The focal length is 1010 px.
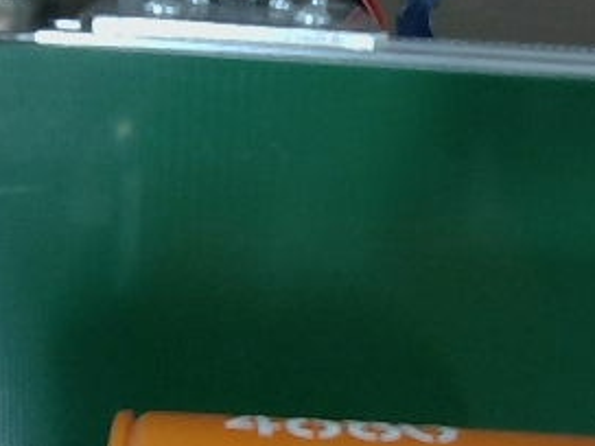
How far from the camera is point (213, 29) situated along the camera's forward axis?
0.513 feet

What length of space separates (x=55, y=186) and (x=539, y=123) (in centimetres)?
7.8

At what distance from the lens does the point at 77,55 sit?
6.13 inches

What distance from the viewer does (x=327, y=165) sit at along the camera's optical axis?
164mm

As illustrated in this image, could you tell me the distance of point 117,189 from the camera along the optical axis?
0.535ft

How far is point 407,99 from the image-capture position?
161 millimetres

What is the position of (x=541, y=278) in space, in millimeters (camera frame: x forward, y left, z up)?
(172, -41, -9)

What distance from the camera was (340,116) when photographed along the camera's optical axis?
0.529ft

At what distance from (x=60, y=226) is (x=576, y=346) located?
90 mm

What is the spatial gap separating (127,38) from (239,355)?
0.06 metres

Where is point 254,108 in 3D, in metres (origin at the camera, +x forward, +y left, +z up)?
(0.160, 0.007, 0.018)

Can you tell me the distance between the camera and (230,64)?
0.517ft

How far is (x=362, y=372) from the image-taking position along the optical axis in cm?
17.6

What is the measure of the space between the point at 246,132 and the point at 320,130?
0.01 meters

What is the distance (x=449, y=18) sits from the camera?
228 mm

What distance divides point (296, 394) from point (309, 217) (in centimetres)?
3.2

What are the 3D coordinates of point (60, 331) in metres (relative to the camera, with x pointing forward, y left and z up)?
(0.170, 0.040, -0.018)

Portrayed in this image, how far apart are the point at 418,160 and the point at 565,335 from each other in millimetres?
41
